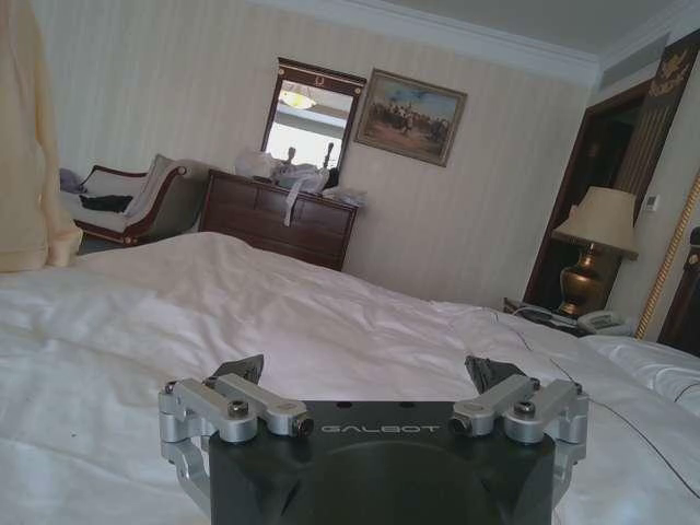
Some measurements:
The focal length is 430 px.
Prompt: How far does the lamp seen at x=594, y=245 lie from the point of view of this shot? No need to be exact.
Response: 228 cm.

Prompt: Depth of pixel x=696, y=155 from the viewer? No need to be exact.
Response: 207 cm.

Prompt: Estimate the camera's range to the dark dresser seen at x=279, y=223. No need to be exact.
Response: 328 cm.

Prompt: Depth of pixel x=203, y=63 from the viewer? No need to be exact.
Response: 364 cm.

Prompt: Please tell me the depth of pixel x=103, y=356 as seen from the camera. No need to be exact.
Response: 63 cm.

